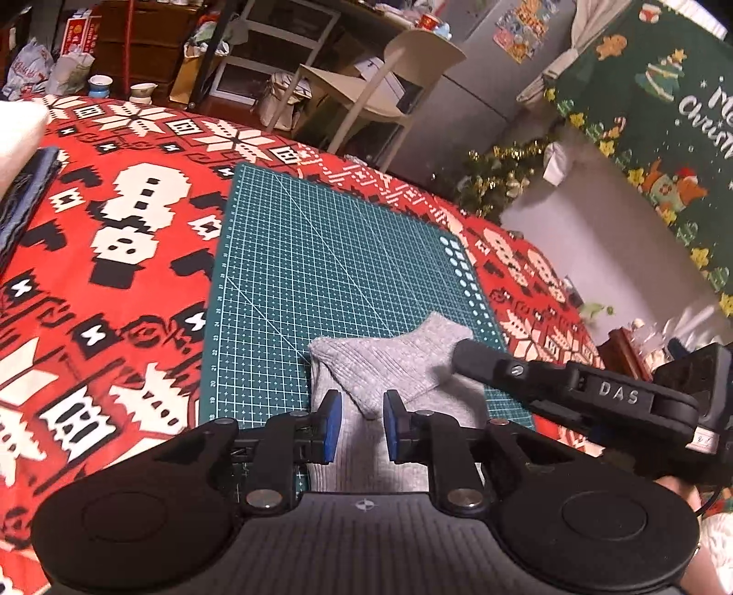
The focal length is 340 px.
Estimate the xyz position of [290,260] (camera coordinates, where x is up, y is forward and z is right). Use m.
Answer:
(0.046, 0.263, -0.059)

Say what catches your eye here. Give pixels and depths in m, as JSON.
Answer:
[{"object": "green mat", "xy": [321, 256], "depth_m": 0.285}]

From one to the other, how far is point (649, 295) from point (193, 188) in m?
1.363

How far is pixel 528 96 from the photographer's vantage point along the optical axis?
46.60 inches

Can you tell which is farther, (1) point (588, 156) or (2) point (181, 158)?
(1) point (588, 156)

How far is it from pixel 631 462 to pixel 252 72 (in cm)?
197.3

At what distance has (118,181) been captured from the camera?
0.213 m

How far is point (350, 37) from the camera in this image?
1.270 metres

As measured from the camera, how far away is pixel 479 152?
1.621m

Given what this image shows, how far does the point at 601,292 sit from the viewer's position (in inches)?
44.32

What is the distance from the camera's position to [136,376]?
0.153 meters

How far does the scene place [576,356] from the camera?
0.452m

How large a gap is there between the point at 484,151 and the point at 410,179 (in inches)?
17.47

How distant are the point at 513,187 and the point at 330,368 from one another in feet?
5.251

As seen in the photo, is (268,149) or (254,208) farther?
(268,149)

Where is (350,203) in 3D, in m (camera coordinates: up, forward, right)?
(0.126, 0.360, -0.017)

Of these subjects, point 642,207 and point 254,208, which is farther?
point 642,207

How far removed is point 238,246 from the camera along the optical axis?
241 mm
